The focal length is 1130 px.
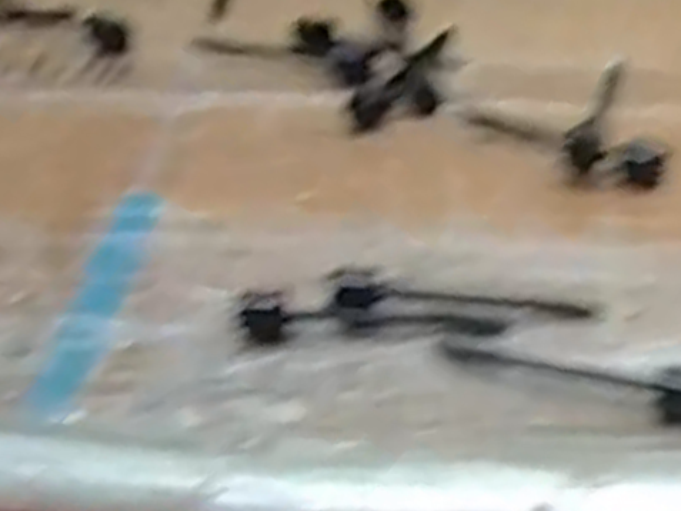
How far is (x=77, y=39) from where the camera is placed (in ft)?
1.716

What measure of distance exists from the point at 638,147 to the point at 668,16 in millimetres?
129

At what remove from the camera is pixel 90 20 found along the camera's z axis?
511 mm

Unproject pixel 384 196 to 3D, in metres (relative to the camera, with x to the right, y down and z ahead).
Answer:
(0.017, -0.022, 0.427)

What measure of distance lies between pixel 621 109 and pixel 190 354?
0.656 feet

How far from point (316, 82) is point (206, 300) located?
14.3 cm

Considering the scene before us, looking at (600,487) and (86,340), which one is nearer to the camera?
(600,487)

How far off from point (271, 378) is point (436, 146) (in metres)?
0.138

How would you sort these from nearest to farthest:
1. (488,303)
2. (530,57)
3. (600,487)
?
(600,487), (488,303), (530,57)

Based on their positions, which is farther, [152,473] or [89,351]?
[89,351]

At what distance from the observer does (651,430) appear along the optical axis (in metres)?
0.323

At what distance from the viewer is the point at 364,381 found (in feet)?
1.165

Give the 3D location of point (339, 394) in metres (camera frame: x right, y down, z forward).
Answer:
(0.000, 0.043, 0.351)

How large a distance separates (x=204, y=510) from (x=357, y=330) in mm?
93

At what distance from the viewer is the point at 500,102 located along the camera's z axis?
45.9 centimetres

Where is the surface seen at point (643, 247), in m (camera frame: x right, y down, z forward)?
(0.106, -0.003, 0.389)

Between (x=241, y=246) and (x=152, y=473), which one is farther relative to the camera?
(x=241, y=246)

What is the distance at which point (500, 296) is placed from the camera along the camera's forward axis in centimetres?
37.4

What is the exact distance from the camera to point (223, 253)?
401mm

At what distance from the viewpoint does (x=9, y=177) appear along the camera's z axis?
17.93 inches

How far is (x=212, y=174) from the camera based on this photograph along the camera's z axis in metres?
0.441

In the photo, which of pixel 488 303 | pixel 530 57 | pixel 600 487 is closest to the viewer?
pixel 600 487

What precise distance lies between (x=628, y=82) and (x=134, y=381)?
9.43 inches
